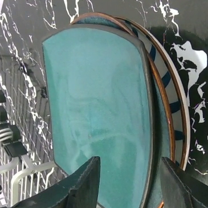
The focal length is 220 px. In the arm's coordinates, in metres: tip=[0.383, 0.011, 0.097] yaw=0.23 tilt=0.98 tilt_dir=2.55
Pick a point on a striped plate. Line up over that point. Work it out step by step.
Striped plate: at (174, 106)
Spot straight below the gripper: (153, 152)
Gap right in the picture ≈ 0.009 m
Gap up in the picture ≈ 0.034 m
Picture right, in the arm's axes = (cos(yaw), sin(yaw)) = (cos(0.23), sin(0.23)) = (0.974, 0.228)
Picture up, in the arm's axes = (-sin(yaw), cos(yaw)) = (-0.228, 0.974)
Move = gap right × picture right + gap up × picture up = 0.009 × (0.974, 0.228) + 0.034 × (-0.228, 0.974) = (0.001, 0.035) m
New position = tip + move = (0.383, 0.011) + (0.001, 0.035) = (0.384, 0.046) m
Length of the move = √(0.001² + 0.035²) = 0.035 m
Already lined up (within 0.02 m)? 0.035 ≥ 0.02, so no
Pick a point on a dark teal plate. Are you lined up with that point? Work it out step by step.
Dark teal plate: at (95, 101)
Spot straight below the gripper: (153, 152)
Gap right in the picture ≈ -0.070 m
Gap up in the picture ≈ 0.034 m
Picture right, in the arm's axes = (cos(yaw), sin(yaw)) = (cos(0.23), sin(0.23)) = (0.974, 0.228)
Picture up, in the arm's axes = (-sin(yaw), cos(yaw)) = (-0.228, 0.974)
Move = gap right × picture right + gap up × picture up = -0.070 × (0.974, 0.228) + 0.034 × (-0.228, 0.974) = (-0.076, 0.017) m
New position = tip + move = (0.383, 0.011) + (-0.076, 0.017) = (0.307, 0.028) m
Length of the move = √((-0.076)² + 0.017²) = 0.078 m
Lined up (within 0.02 m)? 0.078 ≥ 0.02, so no
